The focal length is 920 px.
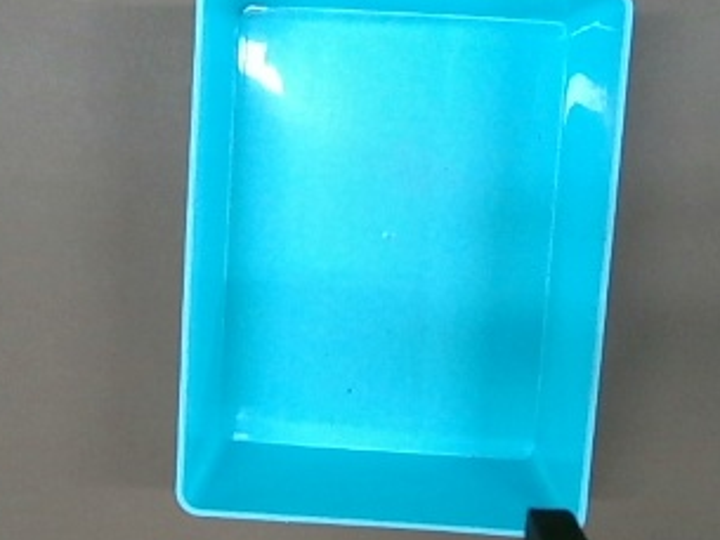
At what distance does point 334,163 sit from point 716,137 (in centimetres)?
25.6

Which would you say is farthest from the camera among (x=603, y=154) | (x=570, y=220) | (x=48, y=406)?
(x=48, y=406)

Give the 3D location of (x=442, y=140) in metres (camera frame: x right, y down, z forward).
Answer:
(0.055, -0.088, 0.614)

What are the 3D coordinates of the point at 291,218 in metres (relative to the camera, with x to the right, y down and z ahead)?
(-0.047, -0.036, 0.621)

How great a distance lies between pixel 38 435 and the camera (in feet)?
2.11

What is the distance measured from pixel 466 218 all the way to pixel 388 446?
0.17m

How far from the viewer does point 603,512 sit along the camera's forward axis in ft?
2.17

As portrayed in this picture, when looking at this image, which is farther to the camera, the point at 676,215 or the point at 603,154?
the point at 676,215

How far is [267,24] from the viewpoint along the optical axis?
23.61 inches

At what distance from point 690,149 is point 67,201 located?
0.42 m

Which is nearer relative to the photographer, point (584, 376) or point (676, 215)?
point (584, 376)

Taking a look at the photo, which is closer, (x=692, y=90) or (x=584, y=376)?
(x=584, y=376)

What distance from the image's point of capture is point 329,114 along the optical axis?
2.002 feet

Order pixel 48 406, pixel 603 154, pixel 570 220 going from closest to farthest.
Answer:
1. pixel 603 154
2. pixel 570 220
3. pixel 48 406

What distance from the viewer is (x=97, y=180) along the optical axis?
615 mm

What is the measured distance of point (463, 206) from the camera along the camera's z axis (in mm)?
622

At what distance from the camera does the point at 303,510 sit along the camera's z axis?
561 millimetres

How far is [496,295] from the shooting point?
2.076ft

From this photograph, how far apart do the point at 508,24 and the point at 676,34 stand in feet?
0.36

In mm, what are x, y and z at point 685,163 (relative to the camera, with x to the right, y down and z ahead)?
(218, -72, 621)

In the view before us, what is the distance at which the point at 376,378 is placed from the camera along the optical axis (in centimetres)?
64.1

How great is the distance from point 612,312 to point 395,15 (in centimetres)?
25.0

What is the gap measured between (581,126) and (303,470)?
28.6 centimetres
